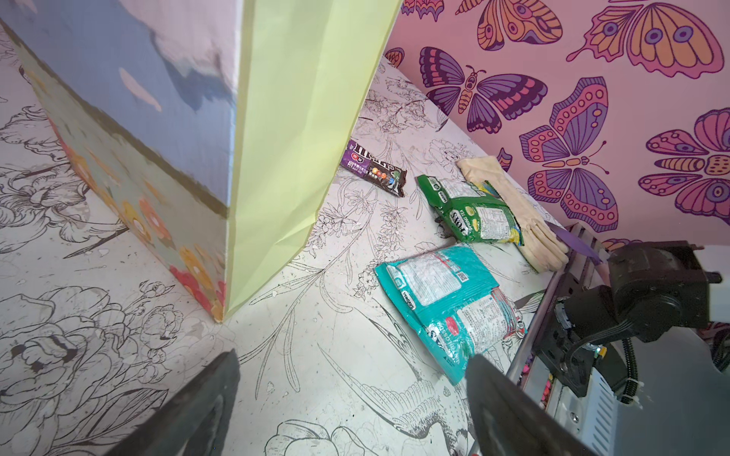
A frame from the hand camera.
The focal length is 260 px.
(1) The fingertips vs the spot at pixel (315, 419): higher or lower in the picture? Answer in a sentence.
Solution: The fingertips are higher in the picture.
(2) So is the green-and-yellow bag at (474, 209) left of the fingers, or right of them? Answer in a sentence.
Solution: Measured against the claw, the green-and-yellow bag at (474, 209) lies right.
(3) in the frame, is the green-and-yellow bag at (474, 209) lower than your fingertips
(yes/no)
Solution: No.
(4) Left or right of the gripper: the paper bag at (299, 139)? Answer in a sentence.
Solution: The paper bag at (299, 139) lies to the gripper's left.
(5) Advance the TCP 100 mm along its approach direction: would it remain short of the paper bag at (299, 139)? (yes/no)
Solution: No
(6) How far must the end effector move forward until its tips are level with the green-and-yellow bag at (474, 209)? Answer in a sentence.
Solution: Moving straight along its axis, the tool tip reaches the level of the green-and-yellow bag at (474, 209) after 0.295 m.
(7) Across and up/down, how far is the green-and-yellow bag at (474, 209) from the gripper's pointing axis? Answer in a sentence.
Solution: In the tool frame, pointing the fingers straight at the green-and-yellow bag at (474, 209) calls for a shift of 0.186 m to the right and 0.071 m down.
